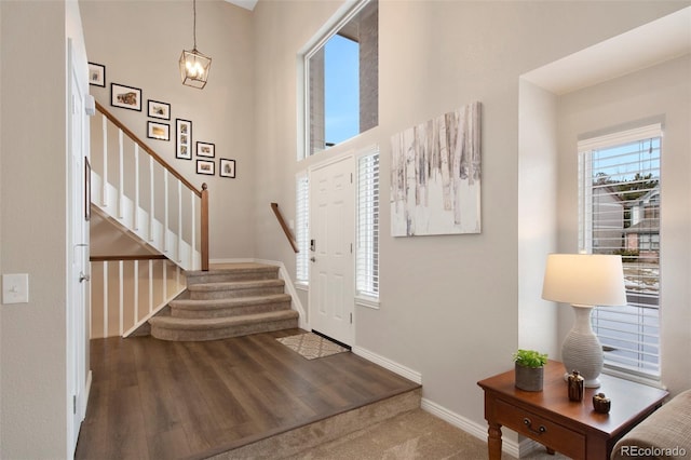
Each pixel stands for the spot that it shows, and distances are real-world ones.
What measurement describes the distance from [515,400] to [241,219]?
526cm

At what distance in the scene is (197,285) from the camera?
14.9ft

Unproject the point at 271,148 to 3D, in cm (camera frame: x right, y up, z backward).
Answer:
(-112, 124, -568)

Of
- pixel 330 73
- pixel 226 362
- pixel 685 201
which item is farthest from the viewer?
pixel 330 73

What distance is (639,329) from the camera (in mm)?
2100

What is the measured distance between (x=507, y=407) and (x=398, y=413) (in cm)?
110

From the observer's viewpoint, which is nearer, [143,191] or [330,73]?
[330,73]

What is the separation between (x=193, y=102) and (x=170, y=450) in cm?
522

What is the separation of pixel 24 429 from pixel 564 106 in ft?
11.1

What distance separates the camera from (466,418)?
2.52 meters

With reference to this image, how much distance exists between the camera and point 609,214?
223cm

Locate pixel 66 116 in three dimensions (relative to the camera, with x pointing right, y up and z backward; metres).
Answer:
(-1.26, 0.52, -1.69)

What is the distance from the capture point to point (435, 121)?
274 centimetres

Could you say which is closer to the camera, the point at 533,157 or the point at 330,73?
the point at 533,157

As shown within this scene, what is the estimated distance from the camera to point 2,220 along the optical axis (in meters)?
1.57

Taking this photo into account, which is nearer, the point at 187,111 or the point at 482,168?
the point at 482,168

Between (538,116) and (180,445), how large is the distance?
2.88 m

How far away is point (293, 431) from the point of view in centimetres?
228

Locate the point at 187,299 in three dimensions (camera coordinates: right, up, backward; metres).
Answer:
(-1.93, -0.85, -4.55)

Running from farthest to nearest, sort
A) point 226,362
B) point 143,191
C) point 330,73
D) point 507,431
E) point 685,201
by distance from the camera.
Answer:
1. point 143,191
2. point 330,73
3. point 226,362
4. point 507,431
5. point 685,201

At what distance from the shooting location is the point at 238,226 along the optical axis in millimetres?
6262

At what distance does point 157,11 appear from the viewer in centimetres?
559

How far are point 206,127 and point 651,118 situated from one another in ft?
18.5
